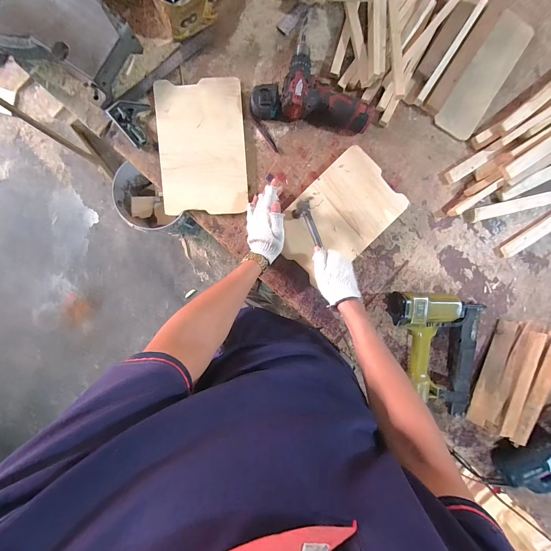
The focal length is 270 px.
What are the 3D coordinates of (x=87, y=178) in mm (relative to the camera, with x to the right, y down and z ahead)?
(-843, -434, 1210)

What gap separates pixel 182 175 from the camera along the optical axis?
0.589 metres

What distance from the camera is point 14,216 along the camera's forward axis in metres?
1.187

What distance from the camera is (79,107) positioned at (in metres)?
0.577

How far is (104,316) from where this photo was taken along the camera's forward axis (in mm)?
1317

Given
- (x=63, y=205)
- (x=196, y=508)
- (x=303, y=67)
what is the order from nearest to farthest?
1. (x=196, y=508)
2. (x=303, y=67)
3. (x=63, y=205)

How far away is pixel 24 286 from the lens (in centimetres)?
122.3

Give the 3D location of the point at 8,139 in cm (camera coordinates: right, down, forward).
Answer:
(-114.2, -58.0, 115.5)

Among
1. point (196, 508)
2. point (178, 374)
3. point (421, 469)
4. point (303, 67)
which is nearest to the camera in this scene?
point (196, 508)

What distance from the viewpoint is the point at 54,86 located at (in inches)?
22.25

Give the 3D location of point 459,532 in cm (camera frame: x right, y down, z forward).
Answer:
(16.0, 22.4, 23.2)

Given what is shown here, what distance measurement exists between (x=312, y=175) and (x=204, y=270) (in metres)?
0.859

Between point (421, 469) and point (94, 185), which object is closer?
point (421, 469)

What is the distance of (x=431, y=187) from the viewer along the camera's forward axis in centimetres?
62.9

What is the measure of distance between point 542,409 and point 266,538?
77.4 centimetres

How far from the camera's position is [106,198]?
1.251 meters

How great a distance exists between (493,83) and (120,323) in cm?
158.8

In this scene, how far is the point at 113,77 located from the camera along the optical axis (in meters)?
0.545

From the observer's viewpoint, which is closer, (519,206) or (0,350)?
(519,206)

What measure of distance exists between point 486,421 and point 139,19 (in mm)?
1159

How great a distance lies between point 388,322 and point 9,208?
1594mm

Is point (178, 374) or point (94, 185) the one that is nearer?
point (178, 374)

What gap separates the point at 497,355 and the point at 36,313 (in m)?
1.756
